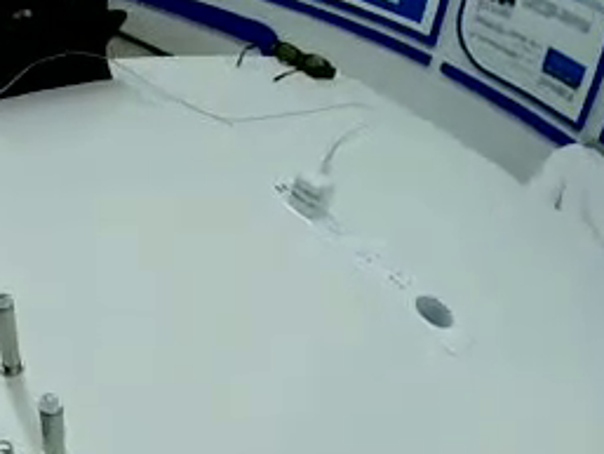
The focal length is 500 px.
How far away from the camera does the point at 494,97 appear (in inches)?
79.94

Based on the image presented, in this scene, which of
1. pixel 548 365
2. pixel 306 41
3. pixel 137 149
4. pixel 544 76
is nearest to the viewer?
pixel 548 365

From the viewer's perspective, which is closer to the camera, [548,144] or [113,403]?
[113,403]

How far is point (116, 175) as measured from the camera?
1.556 ft

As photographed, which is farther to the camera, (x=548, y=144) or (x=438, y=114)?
(x=438, y=114)

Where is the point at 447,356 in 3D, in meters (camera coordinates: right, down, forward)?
(0.128, 0.103, 0.400)

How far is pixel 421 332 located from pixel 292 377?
5.60 inches

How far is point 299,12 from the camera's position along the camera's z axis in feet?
8.648

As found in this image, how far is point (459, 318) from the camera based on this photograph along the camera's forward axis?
1.480ft

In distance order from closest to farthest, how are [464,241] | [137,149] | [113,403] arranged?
[113,403] → [137,149] → [464,241]

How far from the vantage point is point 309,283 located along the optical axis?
418 millimetres

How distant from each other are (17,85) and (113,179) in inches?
11.21

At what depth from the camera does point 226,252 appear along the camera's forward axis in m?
0.418

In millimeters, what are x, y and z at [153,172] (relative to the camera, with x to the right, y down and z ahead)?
(-152, -58, 498)

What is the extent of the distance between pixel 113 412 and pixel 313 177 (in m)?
0.316

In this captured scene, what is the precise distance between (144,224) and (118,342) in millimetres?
142

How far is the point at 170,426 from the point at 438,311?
27.9 cm

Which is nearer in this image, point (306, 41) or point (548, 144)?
point (548, 144)

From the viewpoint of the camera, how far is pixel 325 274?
17.23 inches

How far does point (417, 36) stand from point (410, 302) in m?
2.060

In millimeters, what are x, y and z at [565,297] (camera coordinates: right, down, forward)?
(353, 75, 582)

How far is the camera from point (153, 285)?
1.162 feet

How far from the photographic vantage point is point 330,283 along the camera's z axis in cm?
42.7
